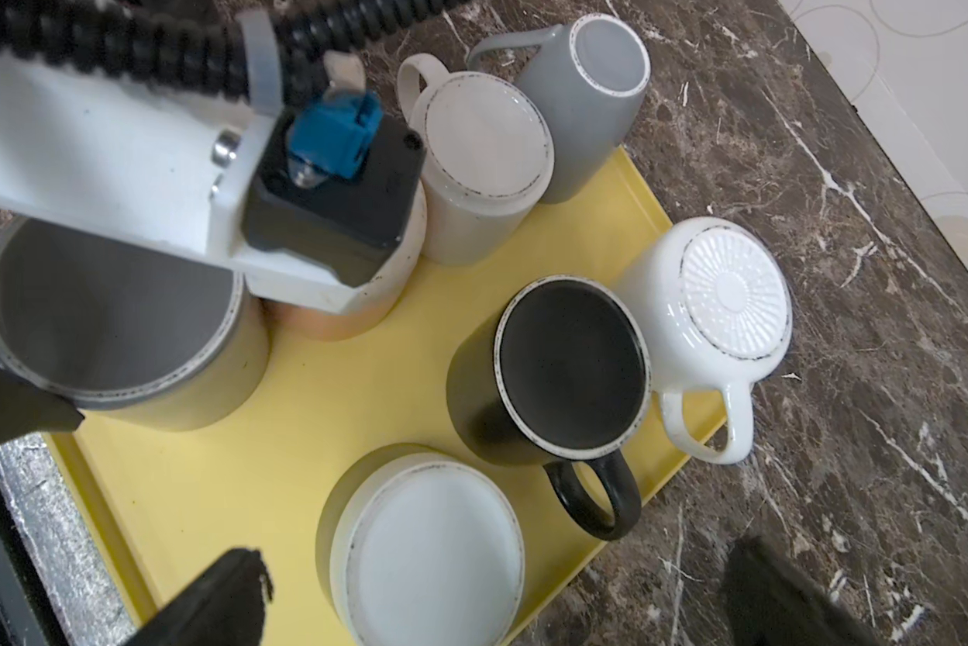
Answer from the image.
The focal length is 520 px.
<question>Coming at the adjoining beige mug at x=132, y=328 from the side opposite the large grey mug at x=587, y=76: is that the right or left in the camera image?</question>
<answer>Left</answer>
<question>Using clock directions with 12 straight ahead, is the yellow tray at x=179, y=496 nearer 9 o'clock or 3 o'clock for someone behind the camera facing the same way?</question>
<answer>9 o'clock</answer>
<question>In a horizontally flipped copy of this photo, which side would the adjoining beige mug at x=132, y=328 be on compared with the large grey mug at x=587, y=76, left or right?</question>
<answer>Right</answer>
<question>Suppose the adjoining beige mug at x=132, y=328 and the large grey mug at x=587, y=76 were aligned directly in front of the lens, one behind the other. Which would be hidden, the large grey mug at x=587, y=76 or the adjoining beige mug at x=132, y=328?</question>
<answer>The large grey mug</answer>
